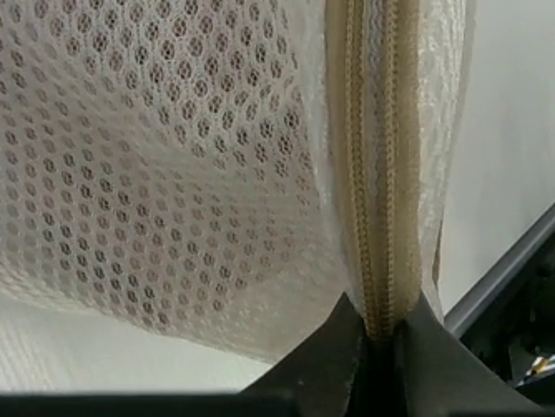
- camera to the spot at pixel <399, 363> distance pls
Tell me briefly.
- 9.0 centimetres, roughly.
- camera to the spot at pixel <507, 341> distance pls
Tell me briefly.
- 44.0 centimetres, roughly.
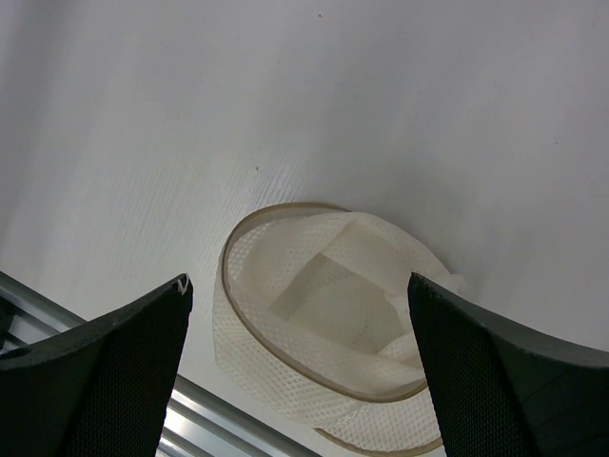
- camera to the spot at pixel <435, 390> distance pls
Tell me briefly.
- 12.0 centimetres, roughly.
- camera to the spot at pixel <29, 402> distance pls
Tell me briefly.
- 6.1 centimetres, roughly.
